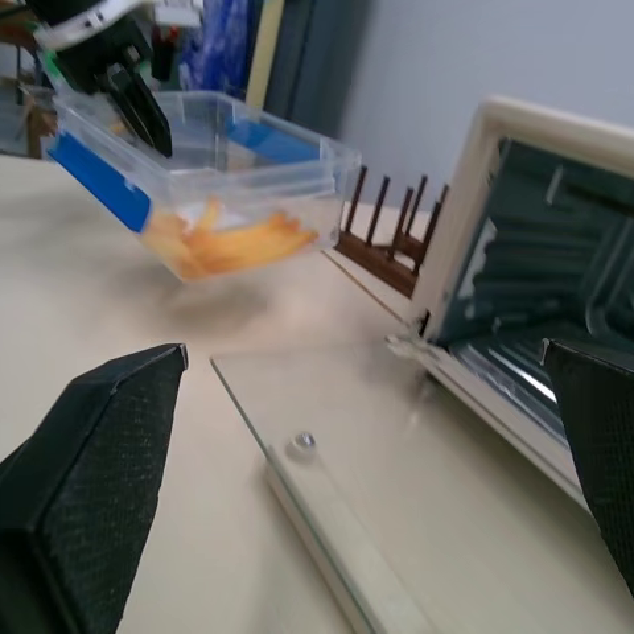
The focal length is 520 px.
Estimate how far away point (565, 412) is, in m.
0.10
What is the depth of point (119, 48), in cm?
35.8
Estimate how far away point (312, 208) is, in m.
0.35
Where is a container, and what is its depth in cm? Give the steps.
Pixel: (279, 201)
Edges: (86, 186), (346, 186)
Apparent size = 346 - 86 = 260 px
Real size ≈ 16.7 cm
Depth = focal length * real size / apparent size = 520 * 16.7 / 260 = 33.4 cm
